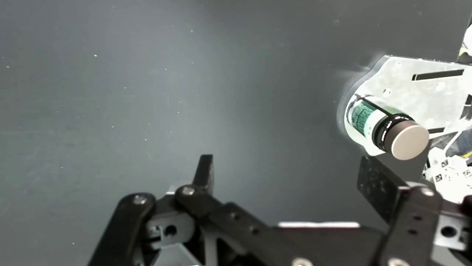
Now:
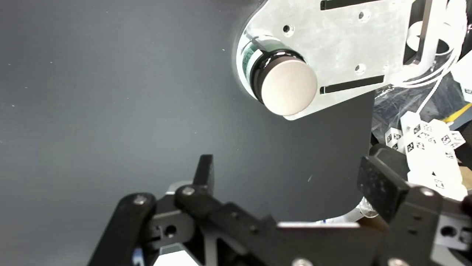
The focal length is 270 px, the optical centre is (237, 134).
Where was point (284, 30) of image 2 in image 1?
[383, 92]
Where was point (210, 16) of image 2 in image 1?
[331, 77]
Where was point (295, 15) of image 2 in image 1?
[394, 83]
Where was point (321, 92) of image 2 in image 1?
hidden
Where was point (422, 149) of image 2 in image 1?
[449, 180]
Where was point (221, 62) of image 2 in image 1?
[329, 109]
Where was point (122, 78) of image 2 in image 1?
[257, 116]
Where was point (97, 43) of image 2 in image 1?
[247, 91]
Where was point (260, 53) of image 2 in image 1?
[383, 114]
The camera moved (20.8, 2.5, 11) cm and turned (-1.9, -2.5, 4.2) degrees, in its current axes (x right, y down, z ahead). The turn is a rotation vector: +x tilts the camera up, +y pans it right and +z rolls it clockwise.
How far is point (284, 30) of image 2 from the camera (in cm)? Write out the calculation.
Match in image 1: (383, 92)
Lens distortion: small
With the camera's turn undone = (383, 92) rotated by (1.9, 2.5, -4.2) degrees = (396, 70)
Shift in x = 396 - 284 = 112 px
Pixels from centre = 396 - 237 = 159 px
Depth = (focal length × move right - pixels from centre × move ahead) / shift = (270 × 20.8 - 159 × 11) / 112 = (5616 - 1749) / 112 = 3867 / 112 = 34.5 cm
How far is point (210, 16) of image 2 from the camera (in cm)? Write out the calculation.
Match in image 1: (331, 77)
Lens distortion: small
With the camera's turn undone = (331, 77) rotated by (1.9, 2.5, -4.2) degrees = (340, 59)
Shift in x = 340 - 210 = 130 px
Pixels from centre = 340 - 237 = 103 px
Depth = (focal length × move right - pixels from centre × move ahead) / shift = (270 × 20.8 - 103 × 11) / 130 = (5616 - 1133) / 130 = 4483 / 130 = 34.5 cm
